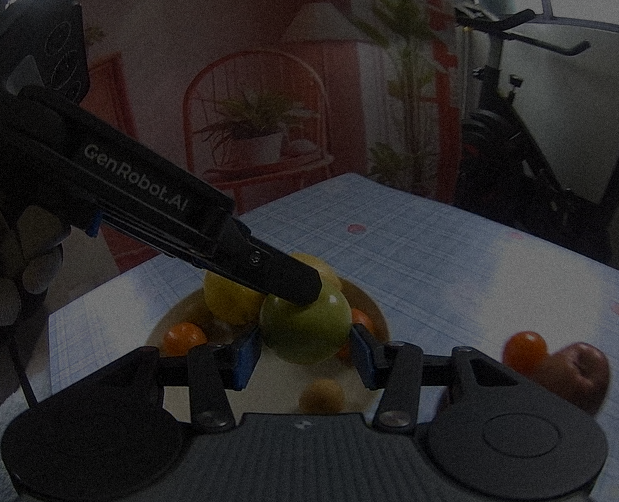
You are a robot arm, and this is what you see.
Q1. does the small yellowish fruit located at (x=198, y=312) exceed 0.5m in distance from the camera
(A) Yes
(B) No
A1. (B)

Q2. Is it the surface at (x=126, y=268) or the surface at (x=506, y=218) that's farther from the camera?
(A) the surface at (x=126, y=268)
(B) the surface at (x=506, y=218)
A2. (B)

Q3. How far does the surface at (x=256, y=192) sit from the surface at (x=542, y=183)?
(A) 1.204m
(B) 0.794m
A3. (B)

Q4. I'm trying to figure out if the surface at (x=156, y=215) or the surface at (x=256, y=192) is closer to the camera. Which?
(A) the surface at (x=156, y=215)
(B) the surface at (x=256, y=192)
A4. (A)

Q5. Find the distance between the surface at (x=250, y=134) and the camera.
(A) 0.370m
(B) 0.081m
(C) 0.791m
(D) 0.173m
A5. (C)

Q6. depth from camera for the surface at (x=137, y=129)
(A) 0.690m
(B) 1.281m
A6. (A)

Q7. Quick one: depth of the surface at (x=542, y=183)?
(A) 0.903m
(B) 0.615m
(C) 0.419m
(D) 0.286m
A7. (B)

